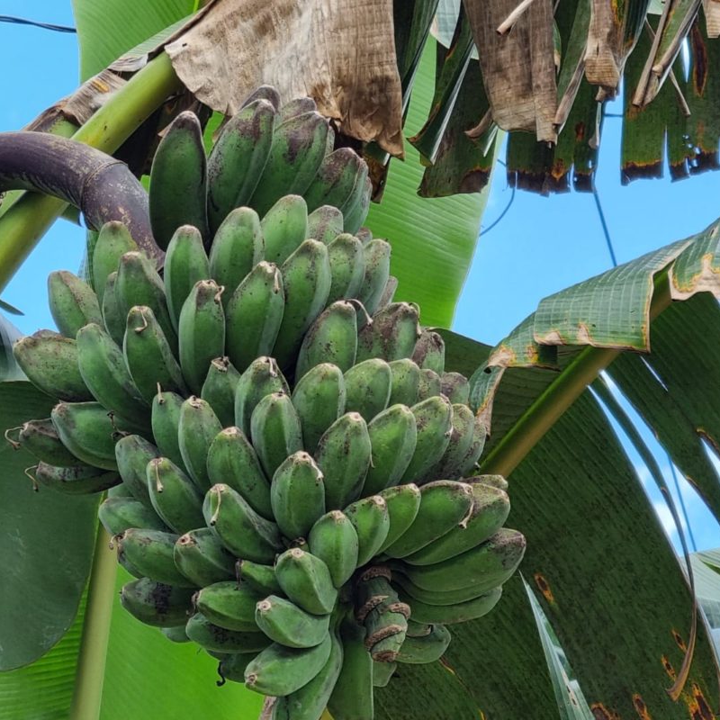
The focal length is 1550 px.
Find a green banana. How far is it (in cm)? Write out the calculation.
Location: (178, 179)
Edges: (165, 248), (186, 110)
Size in the image = √((186 - 165)² + (248 - 110)²) = 140 px
Actual size ≈ 12.0 cm
Distance = focal length · actual size / size in the image = 1550 · 12.0 / 140 = 132.9 cm
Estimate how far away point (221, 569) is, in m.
1.219
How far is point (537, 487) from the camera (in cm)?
187.8
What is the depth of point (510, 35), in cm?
161.6
